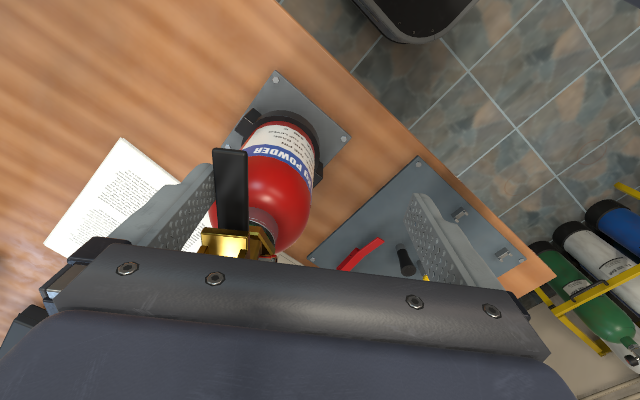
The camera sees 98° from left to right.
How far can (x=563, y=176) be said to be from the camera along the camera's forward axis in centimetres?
131.1

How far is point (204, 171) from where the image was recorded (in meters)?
0.146

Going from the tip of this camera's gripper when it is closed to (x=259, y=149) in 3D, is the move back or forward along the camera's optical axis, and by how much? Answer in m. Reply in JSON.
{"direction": "forward", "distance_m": 0.093}

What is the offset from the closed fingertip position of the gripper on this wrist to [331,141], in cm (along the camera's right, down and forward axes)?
(2.0, -8.2, 24.9)

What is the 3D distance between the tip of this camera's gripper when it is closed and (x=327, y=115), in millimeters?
261

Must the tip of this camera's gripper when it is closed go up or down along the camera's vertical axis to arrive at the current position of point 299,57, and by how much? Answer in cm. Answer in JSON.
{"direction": "up", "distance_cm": 18.2}

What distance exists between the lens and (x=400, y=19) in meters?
0.803

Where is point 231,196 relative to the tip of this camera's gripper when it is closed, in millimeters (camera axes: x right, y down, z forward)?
(-45, 2, -11)

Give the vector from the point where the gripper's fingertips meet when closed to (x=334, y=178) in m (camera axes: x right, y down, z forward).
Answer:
(0.026, -0.031, 0.287)

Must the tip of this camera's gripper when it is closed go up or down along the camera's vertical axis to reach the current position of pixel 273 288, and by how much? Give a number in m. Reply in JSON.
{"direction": "down", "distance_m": 0.025}

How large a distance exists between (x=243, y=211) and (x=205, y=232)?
0.023 meters

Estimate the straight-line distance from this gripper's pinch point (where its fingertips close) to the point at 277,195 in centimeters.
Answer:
6.2

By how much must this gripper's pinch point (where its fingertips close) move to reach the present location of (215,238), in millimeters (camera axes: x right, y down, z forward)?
(-52, 24, -16)

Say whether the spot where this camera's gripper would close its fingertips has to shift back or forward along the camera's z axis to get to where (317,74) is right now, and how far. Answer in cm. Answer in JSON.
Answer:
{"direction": "forward", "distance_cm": 21.1}

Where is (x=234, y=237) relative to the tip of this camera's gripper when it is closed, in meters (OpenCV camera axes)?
(-0.042, 0.023, -0.016)

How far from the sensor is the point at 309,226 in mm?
499

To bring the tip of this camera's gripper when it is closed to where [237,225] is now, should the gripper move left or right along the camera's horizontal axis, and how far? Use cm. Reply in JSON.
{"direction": "left", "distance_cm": 4.5}

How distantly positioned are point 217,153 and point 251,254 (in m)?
0.069

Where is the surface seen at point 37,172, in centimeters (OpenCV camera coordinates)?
(-45.7, -4.4, 45.3)
